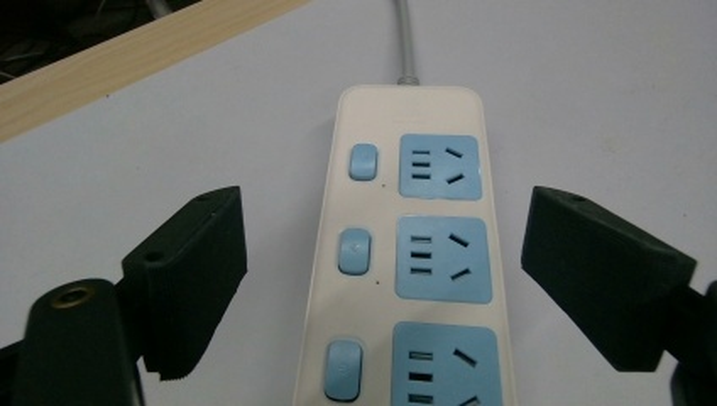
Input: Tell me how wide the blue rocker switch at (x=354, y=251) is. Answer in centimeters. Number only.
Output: 1.1
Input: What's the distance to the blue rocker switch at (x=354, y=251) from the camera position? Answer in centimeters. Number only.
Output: 14.0
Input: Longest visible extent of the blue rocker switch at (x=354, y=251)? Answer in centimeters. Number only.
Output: 1.8
